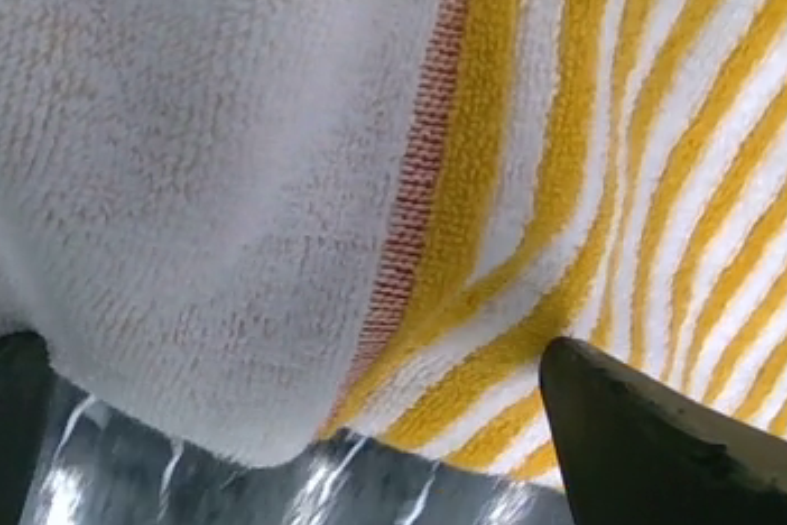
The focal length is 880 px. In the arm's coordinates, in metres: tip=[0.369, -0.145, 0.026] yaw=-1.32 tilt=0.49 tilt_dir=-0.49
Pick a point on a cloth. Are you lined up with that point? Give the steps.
Cloth: at (297, 57)
Going straight down, the gripper lands at: (290, 356)
Offset right in the image: about 0.001 m
Offset up in the image: about 0.052 m
Image right, in the arm's axes = (cos(yaw), sin(yaw)) = (cos(-1.32), sin(-1.32)) = (0.248, -0.969)
Image up, in the arm's axes = (-sin(yaw), cos(yaw)) = (0.969, 0.248)
Move = offset right * image right + offset up * image up = 0.001 * (0.248, -0.969) + 0.052 * (0.969, 0.248) = (0.051, 0.012) m
Goal = tip + move = (0.369, -0.145) + (0.051, 0.012) = (0.420, -0.133) m
Length of the move = sqrt(0.051^2 + 0.012^2) = 0.052 m
Lined up (within 0.02 m)? 0.052 >= 0.02, so no
